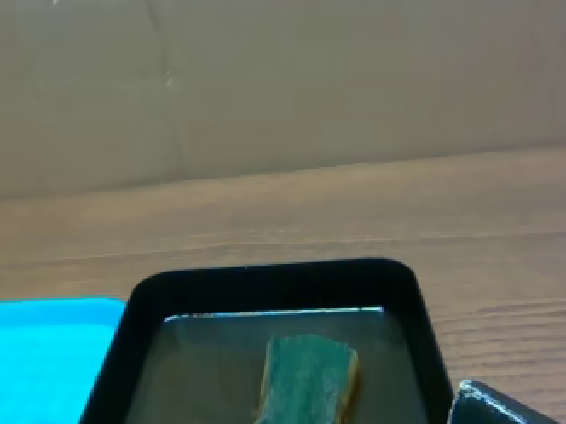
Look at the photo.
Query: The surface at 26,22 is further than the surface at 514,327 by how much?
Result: 18.1 cm
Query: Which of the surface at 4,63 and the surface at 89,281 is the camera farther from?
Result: The surface at 4,63
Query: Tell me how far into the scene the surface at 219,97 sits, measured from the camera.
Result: 60.2 cm
